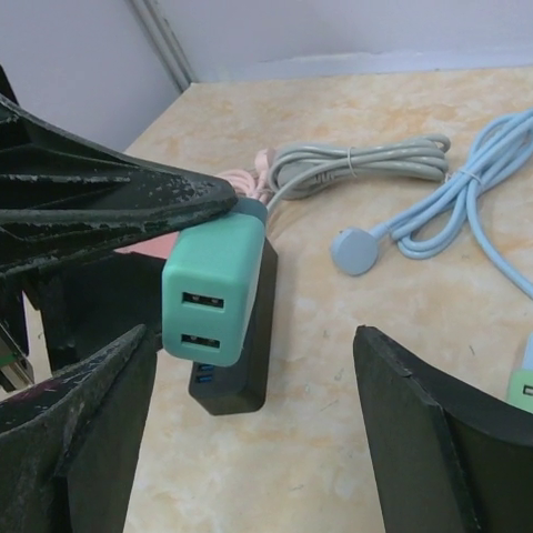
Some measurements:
the teal two-port plug observed depth ... 14.1 cm
the teal two-port plug width across ... 2.7 cm
the teal two-port plug end-to-end length ... 4.7 cm
